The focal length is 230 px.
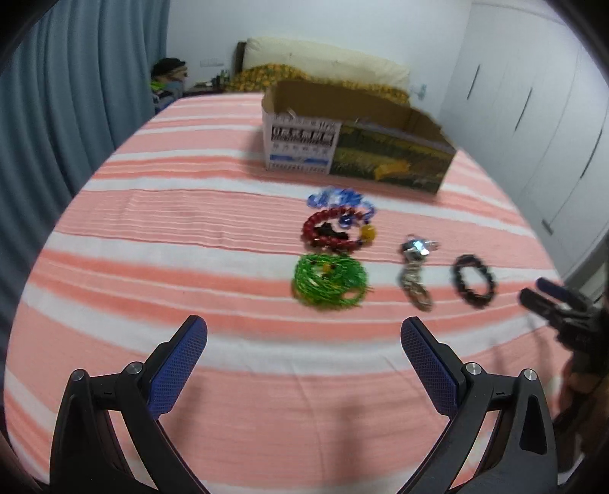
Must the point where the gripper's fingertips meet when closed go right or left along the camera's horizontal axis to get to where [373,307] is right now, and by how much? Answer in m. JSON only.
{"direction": "right", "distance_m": 0.060}

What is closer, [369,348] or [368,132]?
[369,348]

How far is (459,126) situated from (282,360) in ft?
9.44

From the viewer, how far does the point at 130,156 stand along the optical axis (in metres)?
0.29

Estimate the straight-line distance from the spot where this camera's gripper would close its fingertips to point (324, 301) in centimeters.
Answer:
5.8

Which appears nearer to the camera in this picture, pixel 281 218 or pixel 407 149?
pixel 281 218

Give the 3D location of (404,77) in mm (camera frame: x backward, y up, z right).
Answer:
(-1753, 1792, 1052)

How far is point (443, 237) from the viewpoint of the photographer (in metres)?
0.26

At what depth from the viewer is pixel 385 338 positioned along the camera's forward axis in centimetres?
17.0

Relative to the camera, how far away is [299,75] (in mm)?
1623

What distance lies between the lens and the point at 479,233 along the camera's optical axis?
286mm

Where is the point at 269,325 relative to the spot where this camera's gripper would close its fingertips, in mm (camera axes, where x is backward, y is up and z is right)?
(-36, -20, -24)

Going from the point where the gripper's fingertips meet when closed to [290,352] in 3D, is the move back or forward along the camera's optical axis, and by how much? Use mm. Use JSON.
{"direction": "forward", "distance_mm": 25}

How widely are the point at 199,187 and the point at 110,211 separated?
4.79 inches

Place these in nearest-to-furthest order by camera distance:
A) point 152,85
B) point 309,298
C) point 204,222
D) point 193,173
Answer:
point 309,298
point 204,222
point 193,173
point 152,85

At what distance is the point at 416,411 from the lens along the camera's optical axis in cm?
13.0

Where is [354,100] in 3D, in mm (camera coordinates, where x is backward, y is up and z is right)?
(-382, 295, 101)

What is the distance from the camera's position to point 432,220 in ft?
0.93

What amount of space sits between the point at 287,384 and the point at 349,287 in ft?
0.30

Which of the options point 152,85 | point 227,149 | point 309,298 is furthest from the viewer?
point 152,85

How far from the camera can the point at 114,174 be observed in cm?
26.0

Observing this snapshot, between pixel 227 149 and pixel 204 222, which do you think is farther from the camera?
pixel 227 149

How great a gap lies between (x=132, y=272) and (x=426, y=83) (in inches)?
119.70

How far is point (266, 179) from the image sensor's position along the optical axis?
0.927ft

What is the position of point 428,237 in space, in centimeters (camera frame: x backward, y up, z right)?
(-25.8, 1.7, 15.5)

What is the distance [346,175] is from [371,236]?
4.63 inches

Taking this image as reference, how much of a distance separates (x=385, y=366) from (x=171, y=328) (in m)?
0.16
